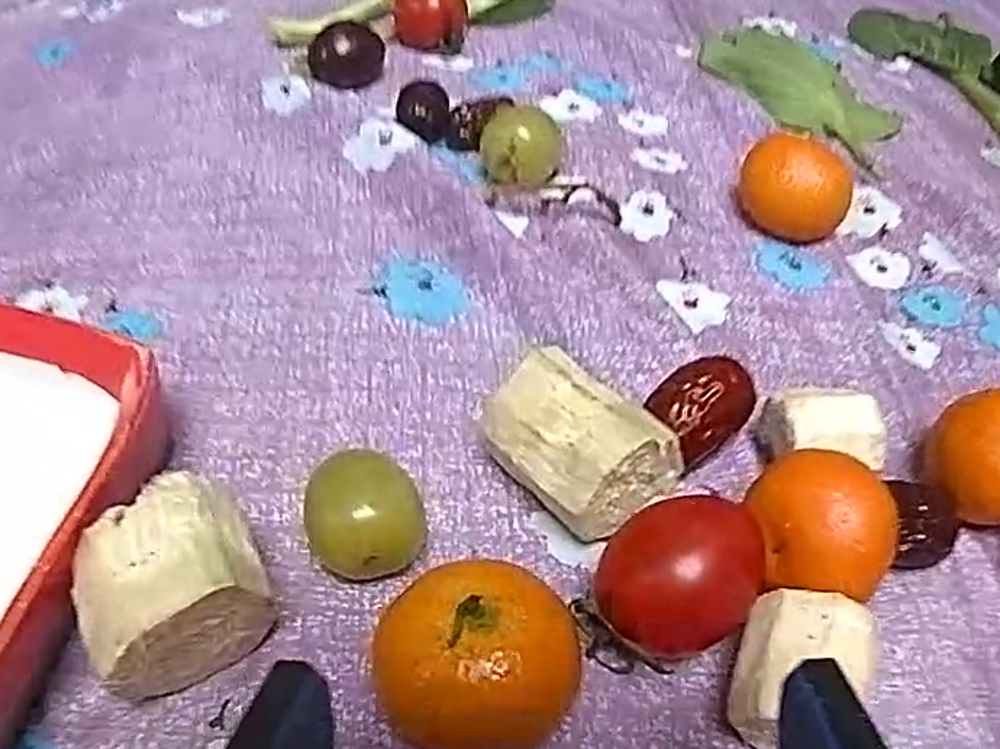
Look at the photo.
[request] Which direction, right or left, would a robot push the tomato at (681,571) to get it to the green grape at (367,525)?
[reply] Left.
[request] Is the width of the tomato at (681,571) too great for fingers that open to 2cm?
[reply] Yes.
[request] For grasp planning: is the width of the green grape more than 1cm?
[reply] Yes.
